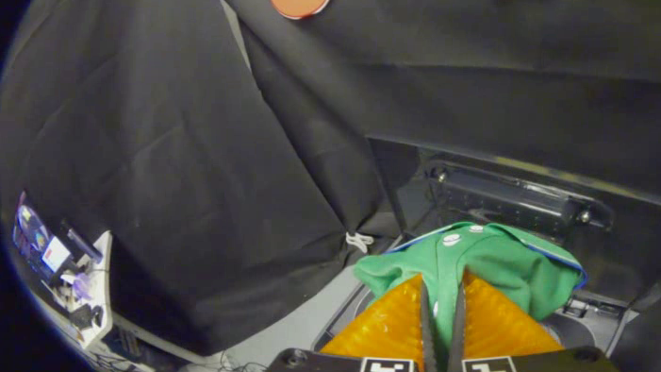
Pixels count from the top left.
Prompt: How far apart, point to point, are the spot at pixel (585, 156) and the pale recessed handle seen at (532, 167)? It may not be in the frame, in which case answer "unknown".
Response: unknown

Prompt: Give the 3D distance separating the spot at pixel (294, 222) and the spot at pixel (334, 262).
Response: Somewhere around 31.9 centimeters.

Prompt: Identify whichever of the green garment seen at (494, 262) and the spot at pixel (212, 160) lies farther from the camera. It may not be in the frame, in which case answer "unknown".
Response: It would be the spot at pixel (212, 160).

